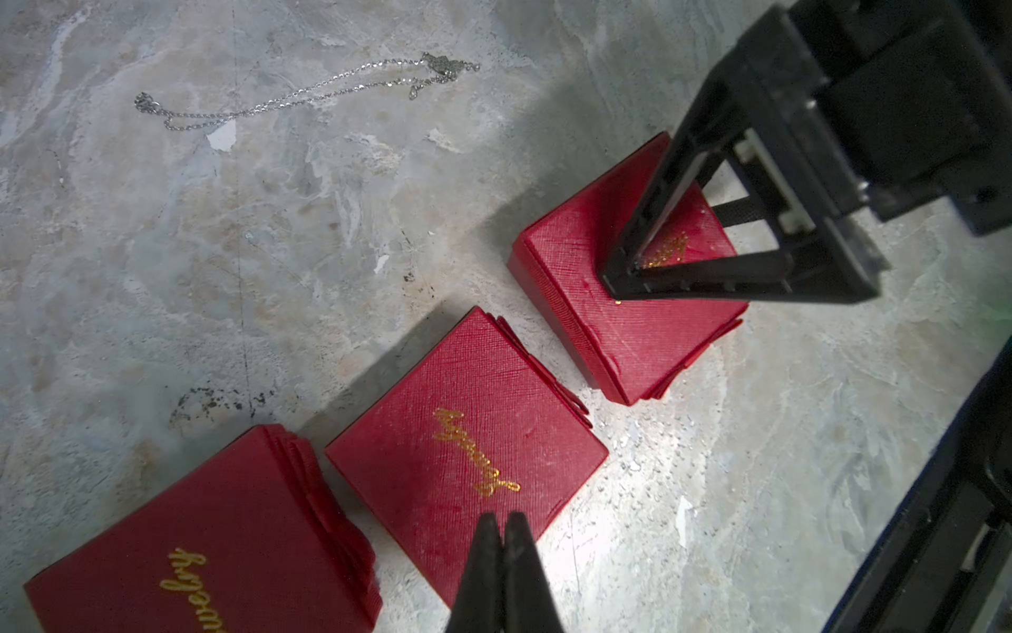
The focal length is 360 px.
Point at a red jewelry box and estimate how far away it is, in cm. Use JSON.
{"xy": [476, 438], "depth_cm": 14.8}
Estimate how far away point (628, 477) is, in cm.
18.6
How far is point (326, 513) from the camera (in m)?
0.14
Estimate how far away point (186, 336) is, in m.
0.17
